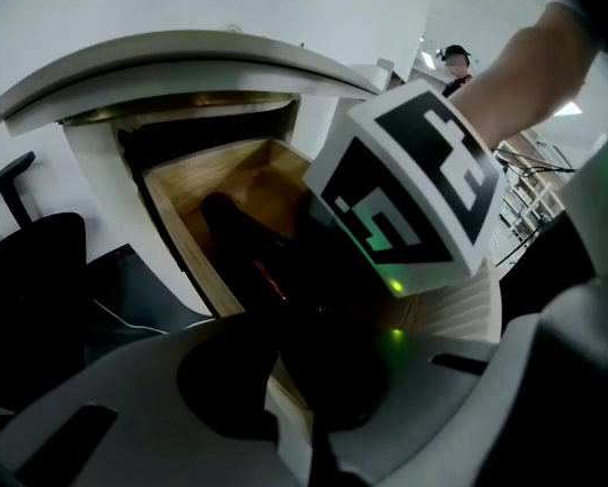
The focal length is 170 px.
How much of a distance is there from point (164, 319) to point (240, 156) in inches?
34.45

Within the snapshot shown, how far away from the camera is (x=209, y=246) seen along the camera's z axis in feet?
0.735

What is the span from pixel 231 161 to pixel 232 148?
0.074ft

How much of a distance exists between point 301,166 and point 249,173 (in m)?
0.093

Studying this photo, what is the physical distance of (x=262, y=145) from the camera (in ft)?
0.862

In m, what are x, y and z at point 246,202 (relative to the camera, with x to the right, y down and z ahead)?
(-0.098, -0.069, 0.277)

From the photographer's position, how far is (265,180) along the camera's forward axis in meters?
0.304

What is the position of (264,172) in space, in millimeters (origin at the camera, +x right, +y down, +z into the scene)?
(-72, -135, 300)

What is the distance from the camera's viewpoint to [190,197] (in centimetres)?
21.6

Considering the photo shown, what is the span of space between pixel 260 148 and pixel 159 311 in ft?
2.933

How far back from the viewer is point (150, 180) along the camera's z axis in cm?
14.4

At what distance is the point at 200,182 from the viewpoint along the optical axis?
0.709ft

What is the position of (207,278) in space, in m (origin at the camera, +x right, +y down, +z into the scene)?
(-0.078, 0.030, 0.127)

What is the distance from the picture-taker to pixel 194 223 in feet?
0.747

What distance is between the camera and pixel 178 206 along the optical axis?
20.9 centimetres

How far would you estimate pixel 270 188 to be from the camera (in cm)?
30.6

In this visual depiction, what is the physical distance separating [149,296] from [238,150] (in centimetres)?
87.5
